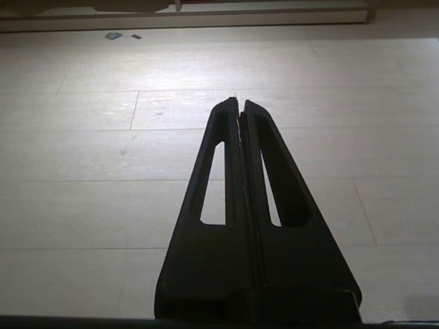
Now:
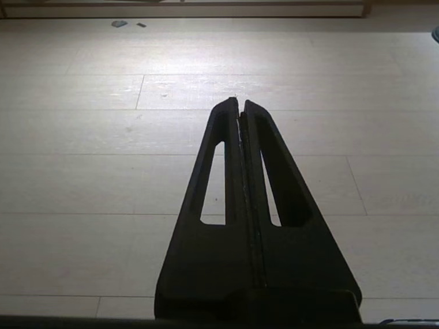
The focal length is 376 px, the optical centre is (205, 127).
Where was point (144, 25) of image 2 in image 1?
[139, 37]
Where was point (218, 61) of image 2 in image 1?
[216, 74]
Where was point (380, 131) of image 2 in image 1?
[388, 149]
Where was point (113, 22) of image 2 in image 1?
[107, 34]
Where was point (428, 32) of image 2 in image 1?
[435, 38]
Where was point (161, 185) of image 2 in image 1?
[156, 214]
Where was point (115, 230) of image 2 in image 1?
[107, 267]
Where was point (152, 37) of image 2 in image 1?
[147, 49]
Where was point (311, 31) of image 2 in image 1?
[313, 40]
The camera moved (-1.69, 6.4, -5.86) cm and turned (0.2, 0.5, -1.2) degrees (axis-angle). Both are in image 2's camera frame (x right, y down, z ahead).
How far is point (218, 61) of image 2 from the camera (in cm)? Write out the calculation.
Match in image 1: (216, 74)
Lens distortion: small
Without the rotation = (216, 74) rotated by (-0.2, -0.5, 1.2) degrees = (214, 76)
Parallax in y = 76 − 61 = 15 px
Pixels from centre = 76 − 127 = -51 px
Depth = (focal length × move down − pixels from centre × move ahead) / parallax = (376 × 6.4 − (-51) × (-5.86)) / 15 = (2406.4 − 298.86) / 15 = 2107.54 / 15 = 140.5 cm
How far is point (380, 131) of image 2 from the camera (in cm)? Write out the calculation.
Match in image 1: (388, 149)
Lens distortion: small
Without the rotation = (388, 149) rotated by (-0.2, -0.5, 1.2) degrees = (383, 154)
Parallax in y = 154 − 131 = 23 px
Pixels from centre = 154 − 127 = 27 px
Depth = (focal length × move down − pixels from centre × move ahead) / parallax = (376 × 6.4 − 27 × (-5.86)) / 23 = (2406.4 − (-158.22)) / 23 = 2564.62 / 23 = 111.5 cm
